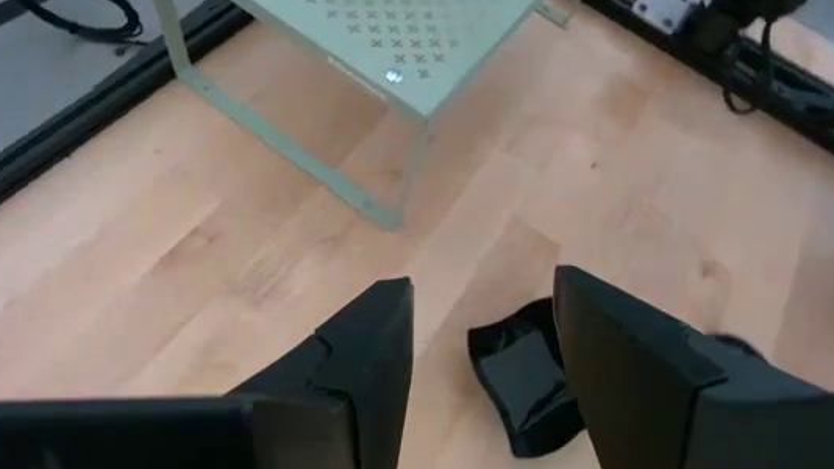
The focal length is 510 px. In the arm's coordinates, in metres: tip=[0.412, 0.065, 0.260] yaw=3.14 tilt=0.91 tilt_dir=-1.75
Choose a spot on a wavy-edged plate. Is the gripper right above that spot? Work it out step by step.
Wavy-edged plate: at (530, 377)
Where the gripper would land: (360, 425)
Offset right in the picture: about 0.114 m
Offset up in the picture: about 0.031 m
Picture right, in the arm's axes = (cos(yaw), sin(yaw)) = (cos(3.14), sin(3.14)) = (-1.000, 0.002)
Picture up, in the arm's axes = (-sin(yaw), cos(yaw)) = (-0.002, -1.000)
Move = offset right * picture right + offset up * picture up = 0.114 * (-1.000, 0.002) + 0.031 * (-0.002, -1.000) = (-0.114, -0.031) m
Target = tip + move = (0.412, 0.065) + (-0.114, -0.031) = (0.298, 0.034) m
Distance to move = sqrt((-0.114)^2 + (-0.031)^2) = 0.118 m
Lined up (within 0.02 m)? 0.118 >= 0.02, so no
